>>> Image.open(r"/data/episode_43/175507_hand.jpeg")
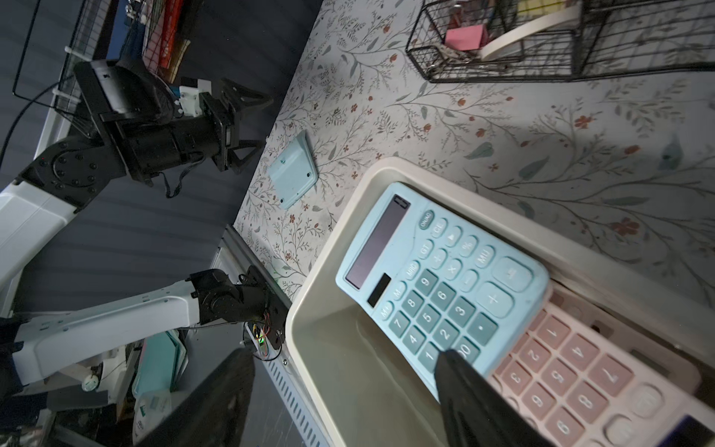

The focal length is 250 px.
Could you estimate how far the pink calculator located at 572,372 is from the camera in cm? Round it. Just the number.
17

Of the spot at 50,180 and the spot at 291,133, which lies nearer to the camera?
spot at 50,180

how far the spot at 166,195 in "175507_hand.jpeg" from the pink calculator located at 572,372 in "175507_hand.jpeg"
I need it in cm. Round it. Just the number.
77

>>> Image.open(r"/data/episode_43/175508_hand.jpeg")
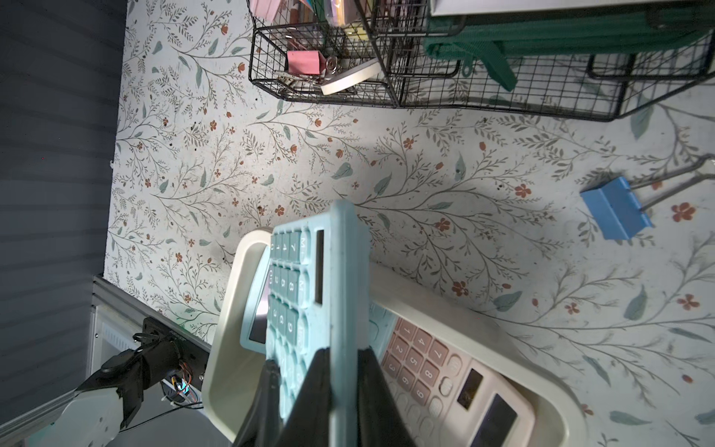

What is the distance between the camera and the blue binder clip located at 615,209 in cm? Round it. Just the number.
24

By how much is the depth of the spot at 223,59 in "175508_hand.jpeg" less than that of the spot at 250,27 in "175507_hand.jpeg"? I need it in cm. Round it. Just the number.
18

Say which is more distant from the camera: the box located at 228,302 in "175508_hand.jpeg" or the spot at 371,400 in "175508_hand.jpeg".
box located at 228,302 in "175508_hand.jpeg"

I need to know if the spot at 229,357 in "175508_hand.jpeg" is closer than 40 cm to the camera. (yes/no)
yes

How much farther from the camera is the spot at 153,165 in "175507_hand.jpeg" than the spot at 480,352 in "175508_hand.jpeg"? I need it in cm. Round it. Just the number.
15

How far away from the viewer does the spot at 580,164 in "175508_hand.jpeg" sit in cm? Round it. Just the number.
26

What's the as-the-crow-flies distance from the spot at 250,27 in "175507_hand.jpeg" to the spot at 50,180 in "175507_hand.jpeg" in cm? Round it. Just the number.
54

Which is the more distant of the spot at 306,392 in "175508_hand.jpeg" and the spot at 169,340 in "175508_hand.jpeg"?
spot at 169,340 in "175508_hand.jpeg"

